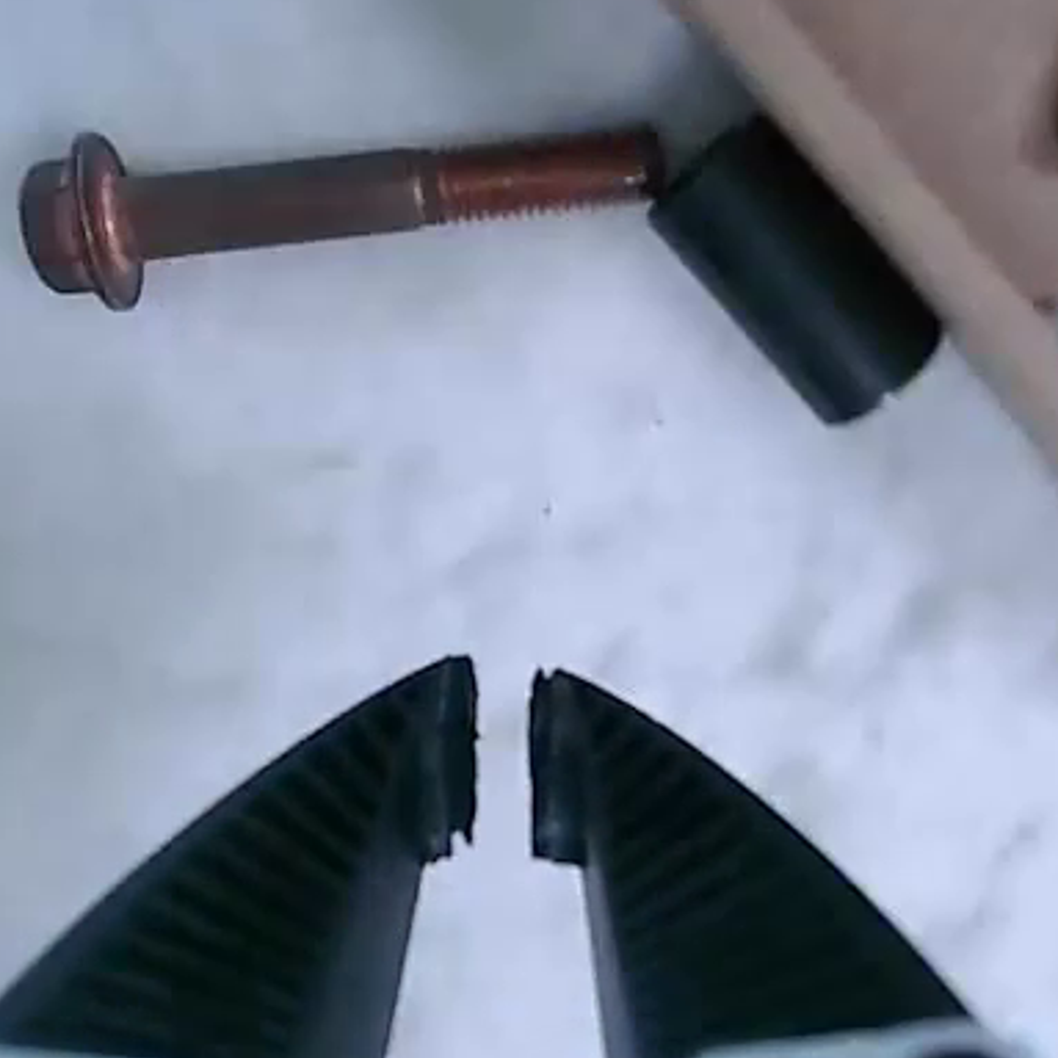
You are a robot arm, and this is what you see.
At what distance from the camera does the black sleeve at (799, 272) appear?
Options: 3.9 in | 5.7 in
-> 5.7 in
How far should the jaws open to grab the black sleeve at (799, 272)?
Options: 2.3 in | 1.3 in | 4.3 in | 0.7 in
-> 0.7 in
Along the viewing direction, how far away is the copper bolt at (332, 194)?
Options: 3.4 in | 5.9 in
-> 5.9 in
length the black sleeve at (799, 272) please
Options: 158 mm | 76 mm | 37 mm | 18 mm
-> 37 mm
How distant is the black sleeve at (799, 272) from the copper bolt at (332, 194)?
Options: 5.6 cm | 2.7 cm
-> 5.6 cm
